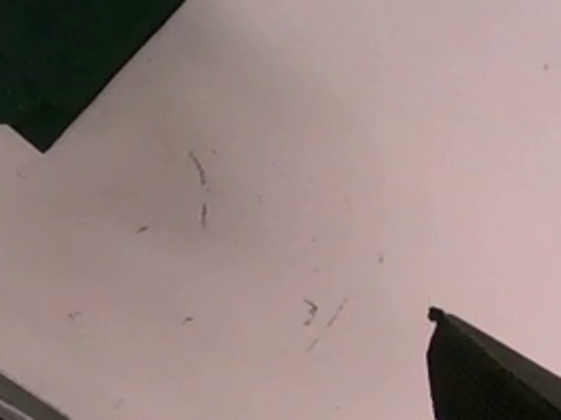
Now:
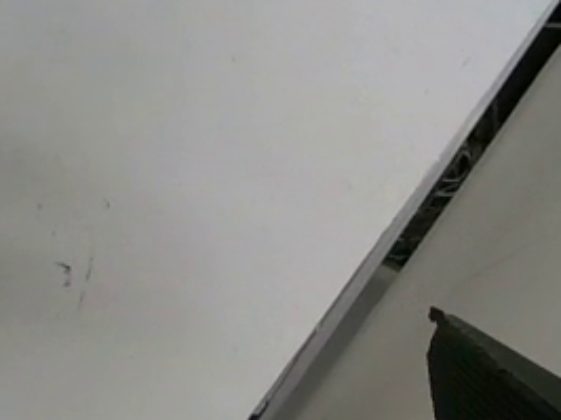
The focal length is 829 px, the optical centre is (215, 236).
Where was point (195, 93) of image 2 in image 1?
[518, 175]
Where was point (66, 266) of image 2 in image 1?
[313, 306]
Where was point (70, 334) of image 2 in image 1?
[290, 371]
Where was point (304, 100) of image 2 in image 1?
out of view
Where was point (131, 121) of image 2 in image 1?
[441, 184]
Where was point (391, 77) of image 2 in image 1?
out of view
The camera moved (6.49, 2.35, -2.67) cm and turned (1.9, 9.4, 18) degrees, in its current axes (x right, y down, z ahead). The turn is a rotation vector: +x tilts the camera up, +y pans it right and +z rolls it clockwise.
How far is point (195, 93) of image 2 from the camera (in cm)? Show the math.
Match in image 1: (518, 175)
Lens distortion: small
With the camera's turn undone = (518, 175) rotated by (-1.9, -9.4, -18) degrees = (345, 138)
Shift in x = 345 − 195 = 150 px
Pixels from centre = 345 − 215 = 130 px
Depth = (focal length × move right − pixels from centre × move ahead) / shift = (829 × 6.49 − 130 × (-2.67)) / 150 = (5380.21 − (-347.1)) / 150 = 5727.31 / 150 = 38.2 cm
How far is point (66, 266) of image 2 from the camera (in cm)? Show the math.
Match in image 1: (313, 306)
Lens distortion: small
With the camera's turn undone = (313, 306) rotated by (-1.9, -9.4, -18) degrees = (200, 320)
Shift in x = 200 − 66 = 134 px
Pixels from centre = 200 − 215 = -15 px
Depth = (focal length × move right − pixels from centre × move ahead) / shift = (829 × 6.49 − (-15) × (-2.67)) / 134 = (5380.21 − 40.05) / 134 = 5340.16 / 134 = 39.9 cm
